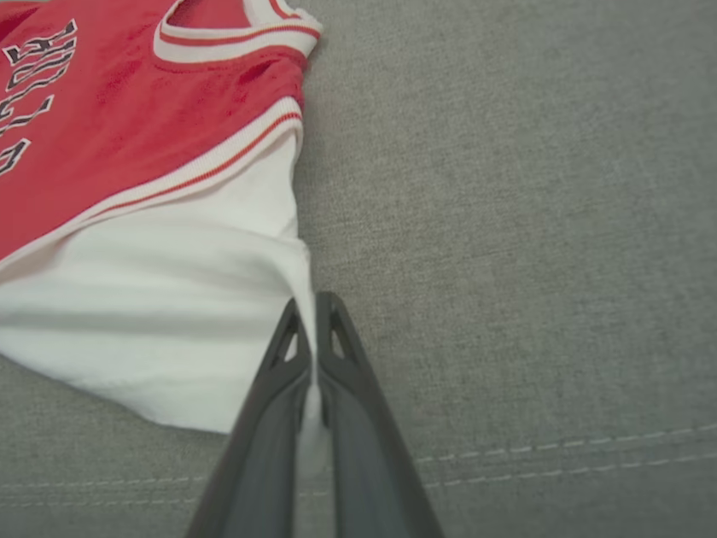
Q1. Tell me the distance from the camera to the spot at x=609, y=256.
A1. 139 millimetres

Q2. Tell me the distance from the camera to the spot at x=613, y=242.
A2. 140 millimetres

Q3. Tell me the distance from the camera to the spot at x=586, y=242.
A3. 141 millimetres

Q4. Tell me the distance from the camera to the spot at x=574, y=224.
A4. 141 millimetres

